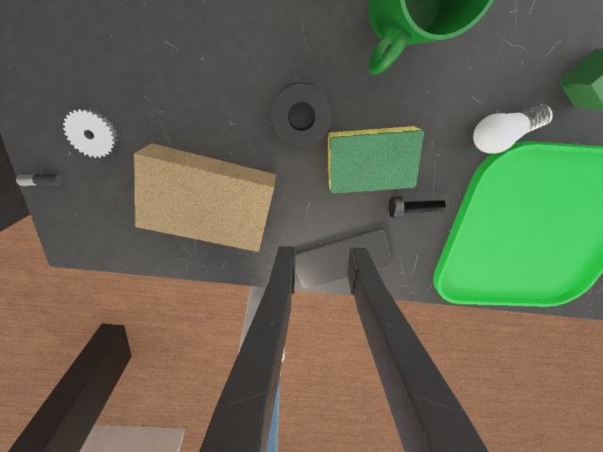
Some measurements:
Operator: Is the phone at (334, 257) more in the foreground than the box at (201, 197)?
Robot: nope
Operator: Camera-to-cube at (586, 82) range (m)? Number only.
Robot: 0.300
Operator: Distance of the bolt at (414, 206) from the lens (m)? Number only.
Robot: 0.385
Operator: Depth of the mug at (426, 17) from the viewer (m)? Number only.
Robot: 0.292
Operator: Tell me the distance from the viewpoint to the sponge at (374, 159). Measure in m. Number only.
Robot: 0.342
